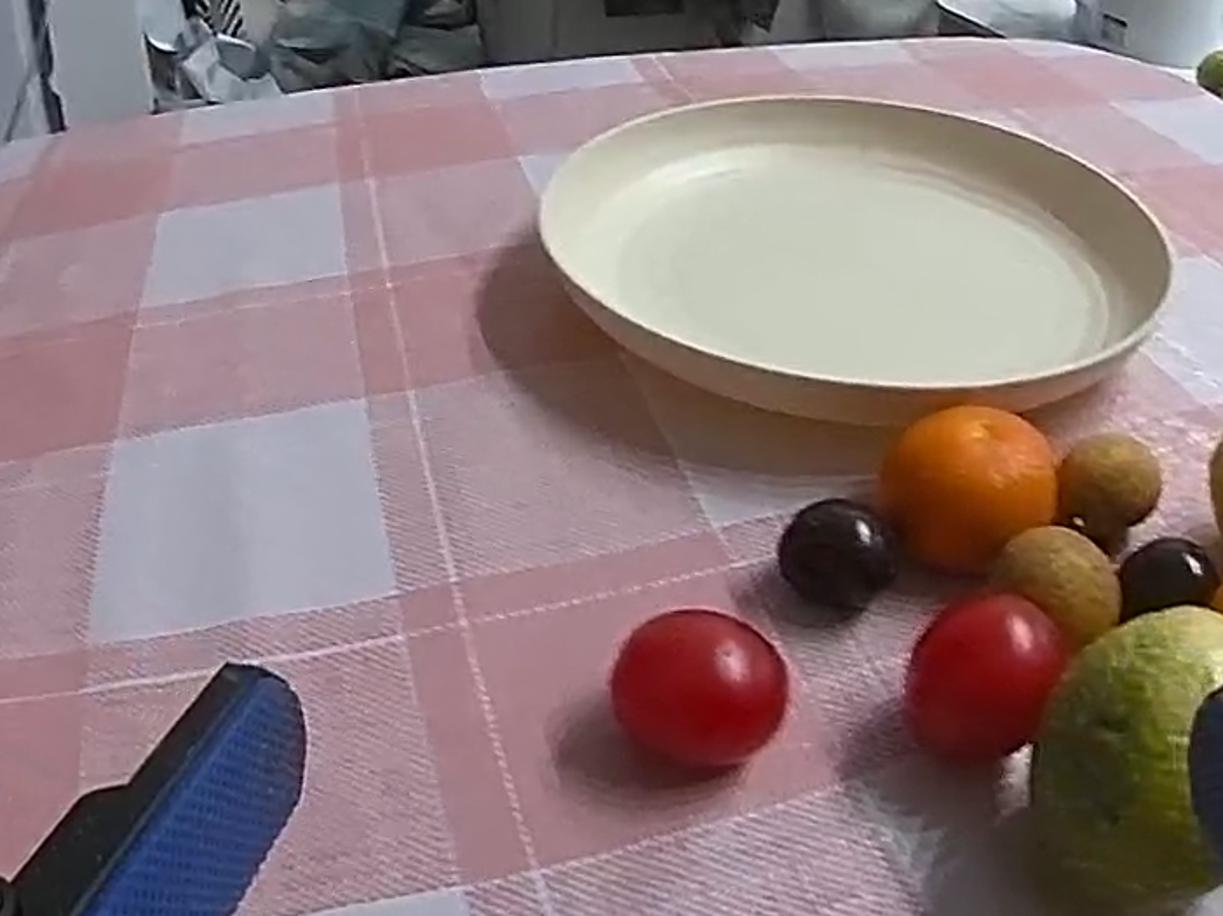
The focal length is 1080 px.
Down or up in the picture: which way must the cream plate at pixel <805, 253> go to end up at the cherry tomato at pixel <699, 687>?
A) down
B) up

A

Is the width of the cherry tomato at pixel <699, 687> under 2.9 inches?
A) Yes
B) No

A

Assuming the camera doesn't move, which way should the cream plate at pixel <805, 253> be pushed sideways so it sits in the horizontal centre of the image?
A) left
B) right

A

